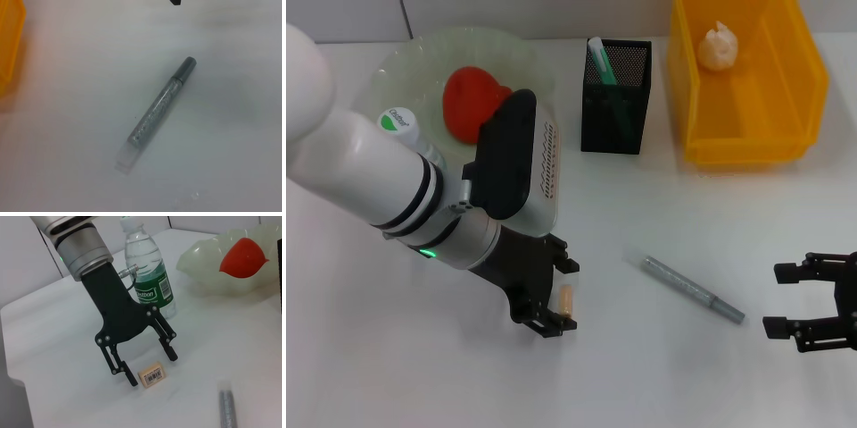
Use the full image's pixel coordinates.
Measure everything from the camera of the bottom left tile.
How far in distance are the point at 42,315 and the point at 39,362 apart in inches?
7.85

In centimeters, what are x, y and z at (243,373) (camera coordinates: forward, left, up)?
(33.9, -12.2, -6.1)

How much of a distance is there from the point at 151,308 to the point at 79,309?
1.146 feet

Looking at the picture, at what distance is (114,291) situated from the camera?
319 mm

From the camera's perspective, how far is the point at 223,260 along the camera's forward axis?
0.500 meters

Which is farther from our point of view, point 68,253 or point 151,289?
point 151,289

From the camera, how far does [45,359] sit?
507mm

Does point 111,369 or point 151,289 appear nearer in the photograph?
point 111,369

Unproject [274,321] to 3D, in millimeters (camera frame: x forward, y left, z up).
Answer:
(400, -188, 1)

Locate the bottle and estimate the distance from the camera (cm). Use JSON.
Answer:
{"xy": [146, 269], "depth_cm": 44.3}

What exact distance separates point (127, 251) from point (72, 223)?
166 millimetres

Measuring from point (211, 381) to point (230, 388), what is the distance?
0.024m

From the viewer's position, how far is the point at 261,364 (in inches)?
13.49

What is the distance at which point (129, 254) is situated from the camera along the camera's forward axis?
443mm

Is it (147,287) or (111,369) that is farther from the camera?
(147,287)

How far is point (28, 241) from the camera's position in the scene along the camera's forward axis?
80.3cm

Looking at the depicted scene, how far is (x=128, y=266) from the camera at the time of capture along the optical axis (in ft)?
1.485

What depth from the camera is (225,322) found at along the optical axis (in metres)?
0.433

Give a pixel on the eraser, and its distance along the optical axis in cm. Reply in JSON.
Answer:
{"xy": [151, 373], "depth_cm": 36.0}
